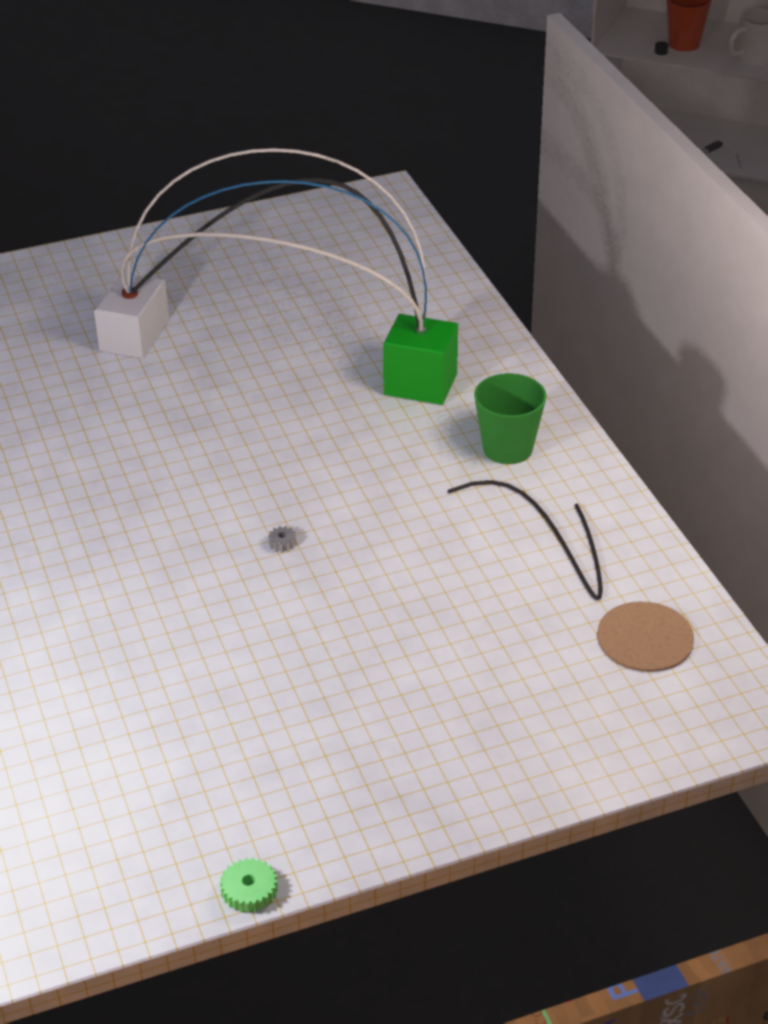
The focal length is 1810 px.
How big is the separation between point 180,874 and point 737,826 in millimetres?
1138

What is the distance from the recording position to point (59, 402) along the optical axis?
7.416ft

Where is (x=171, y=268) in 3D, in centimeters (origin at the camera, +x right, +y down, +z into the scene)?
(-29.2, -33.4, 248.6)

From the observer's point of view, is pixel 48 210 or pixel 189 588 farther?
pixel 48 210

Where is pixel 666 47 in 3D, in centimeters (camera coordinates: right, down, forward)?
(54.1, -88.9, 346.8)

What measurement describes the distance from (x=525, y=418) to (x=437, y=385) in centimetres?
16.6

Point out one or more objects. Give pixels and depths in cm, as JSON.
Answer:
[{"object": "cup", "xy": [509, 416], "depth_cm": 209.6}]

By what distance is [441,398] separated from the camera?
2.238 m

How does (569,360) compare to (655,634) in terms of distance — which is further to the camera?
(569,360)

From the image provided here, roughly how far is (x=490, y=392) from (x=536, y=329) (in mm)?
816

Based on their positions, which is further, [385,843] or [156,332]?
[156,332]

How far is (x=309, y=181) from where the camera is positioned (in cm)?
218.1

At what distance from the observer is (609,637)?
193.1 centimetres

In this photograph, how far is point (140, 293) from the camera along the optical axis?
7.628 ft

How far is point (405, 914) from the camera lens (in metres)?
2.488

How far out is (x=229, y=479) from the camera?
2143mm

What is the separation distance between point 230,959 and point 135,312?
0.873m

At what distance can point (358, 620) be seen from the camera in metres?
1.961
